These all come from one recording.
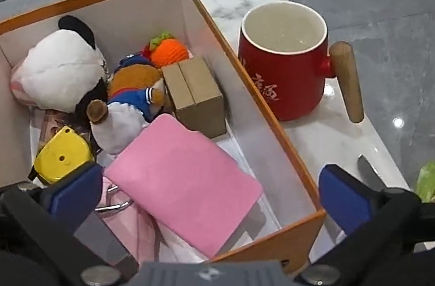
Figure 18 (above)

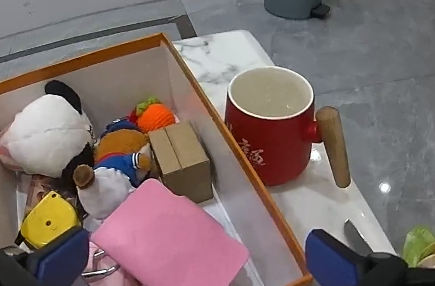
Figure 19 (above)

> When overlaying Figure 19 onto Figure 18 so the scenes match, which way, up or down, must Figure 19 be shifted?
up
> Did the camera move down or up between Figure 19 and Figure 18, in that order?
down
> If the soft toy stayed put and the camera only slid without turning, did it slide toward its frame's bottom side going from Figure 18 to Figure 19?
no
